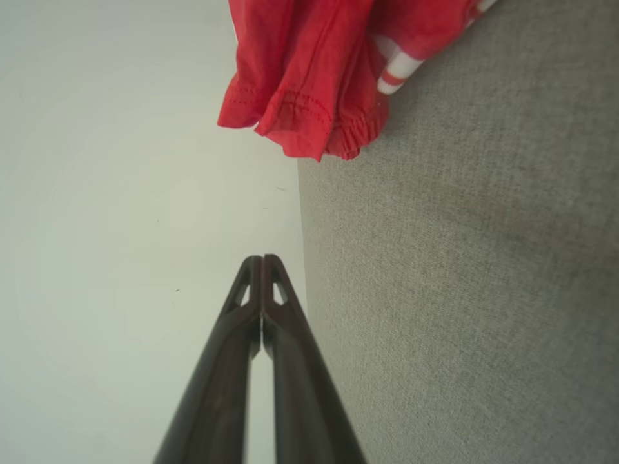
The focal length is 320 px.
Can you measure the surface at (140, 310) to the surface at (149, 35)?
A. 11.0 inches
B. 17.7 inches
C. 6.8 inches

B

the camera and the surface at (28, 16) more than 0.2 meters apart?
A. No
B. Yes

B

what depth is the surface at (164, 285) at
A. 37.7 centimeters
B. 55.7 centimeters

B

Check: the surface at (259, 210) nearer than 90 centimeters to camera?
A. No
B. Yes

B

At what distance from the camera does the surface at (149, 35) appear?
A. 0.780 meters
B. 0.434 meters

B

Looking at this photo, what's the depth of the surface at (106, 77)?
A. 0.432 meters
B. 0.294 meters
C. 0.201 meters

A

